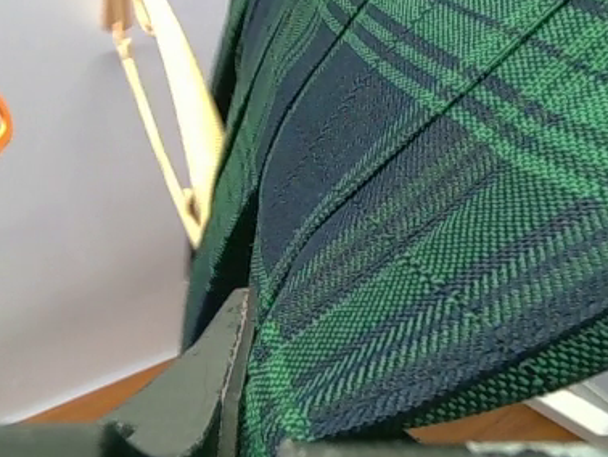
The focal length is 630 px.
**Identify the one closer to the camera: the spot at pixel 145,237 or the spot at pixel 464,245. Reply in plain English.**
Between the spot at pixel 464,245 and the spot at pixel 145,237, the nearer to the camera turns out to be the spot at pixel 464,245.

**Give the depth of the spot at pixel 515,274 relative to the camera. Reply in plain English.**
The picture puts the spot at pixel 515,274 at a depth of 7.4 centimeters.

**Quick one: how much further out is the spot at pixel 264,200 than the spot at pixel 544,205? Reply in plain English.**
Seen from the camera, the spot at pixel 264,200 lies further off than the spot at pixel 544,205 by about 6.1 centimeters.

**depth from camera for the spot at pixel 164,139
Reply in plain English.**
The depth at the spot at pixel 164,139 is 68.8 centimeters.

